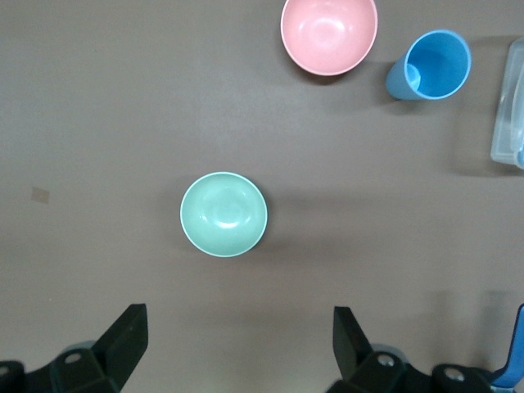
Q1. Could you tell me the width of the green bowl located at (223, 209)? Answer in m. Format: JSON
A1. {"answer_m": 0.140}

